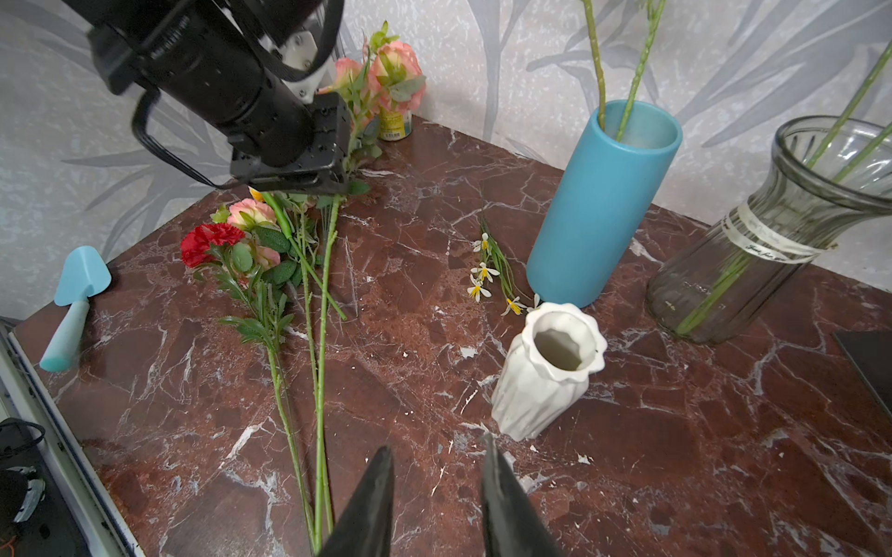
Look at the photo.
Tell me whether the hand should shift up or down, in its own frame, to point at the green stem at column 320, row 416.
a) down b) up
a
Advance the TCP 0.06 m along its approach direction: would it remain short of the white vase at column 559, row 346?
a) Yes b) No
a
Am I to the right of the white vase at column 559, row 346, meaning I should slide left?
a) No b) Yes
a
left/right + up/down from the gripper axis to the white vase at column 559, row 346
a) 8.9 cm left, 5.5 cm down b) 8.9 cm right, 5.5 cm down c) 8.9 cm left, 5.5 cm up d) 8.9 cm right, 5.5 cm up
b
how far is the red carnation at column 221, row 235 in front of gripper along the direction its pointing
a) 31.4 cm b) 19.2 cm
a
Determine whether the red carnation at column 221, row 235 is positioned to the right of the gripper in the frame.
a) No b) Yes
a
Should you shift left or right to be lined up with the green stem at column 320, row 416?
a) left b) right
a
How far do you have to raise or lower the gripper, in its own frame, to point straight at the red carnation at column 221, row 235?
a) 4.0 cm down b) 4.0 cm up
a
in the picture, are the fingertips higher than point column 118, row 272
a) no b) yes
a
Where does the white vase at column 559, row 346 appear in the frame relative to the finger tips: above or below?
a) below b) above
b
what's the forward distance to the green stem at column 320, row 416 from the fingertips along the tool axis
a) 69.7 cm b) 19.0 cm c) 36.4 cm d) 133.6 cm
b
